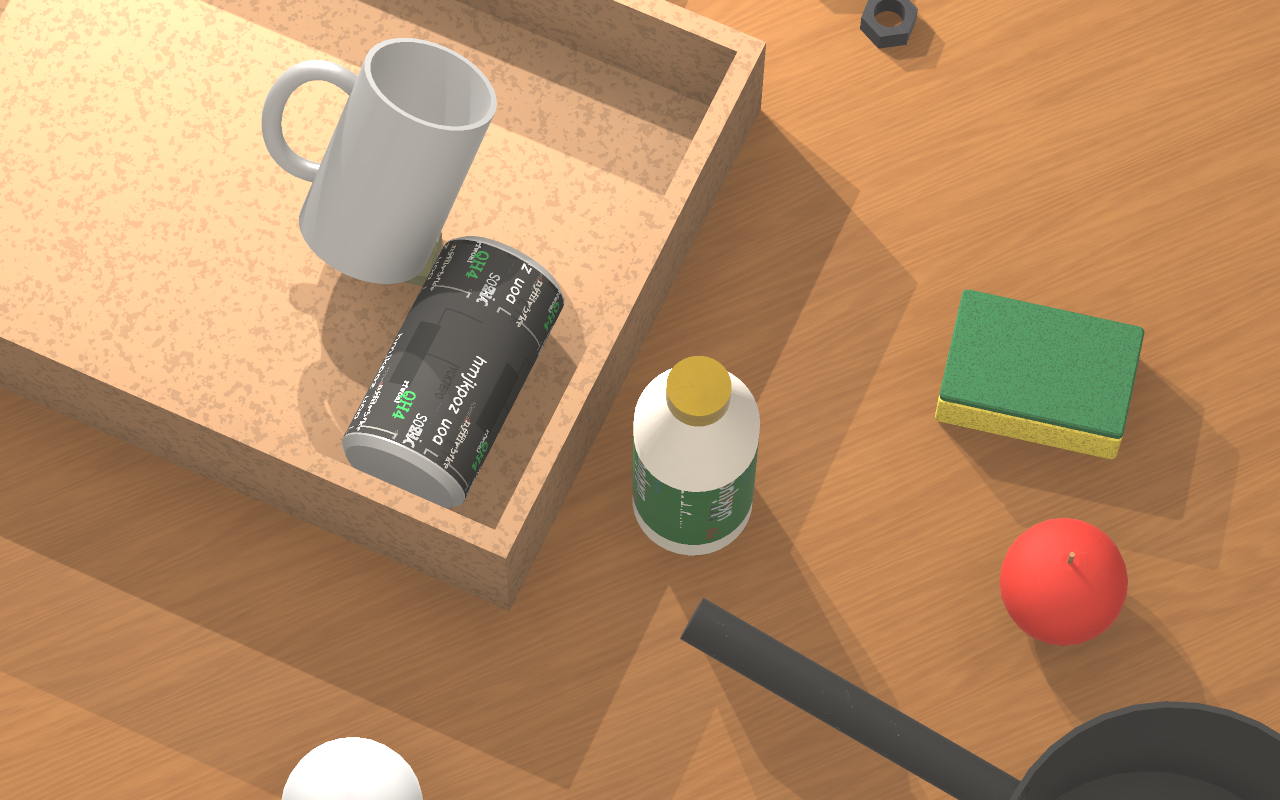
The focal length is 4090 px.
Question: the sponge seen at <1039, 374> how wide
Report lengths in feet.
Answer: 0.3 ft.

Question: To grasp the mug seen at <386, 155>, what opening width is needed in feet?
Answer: 0.3 ft.

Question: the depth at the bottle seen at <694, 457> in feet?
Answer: 6.2 ft.

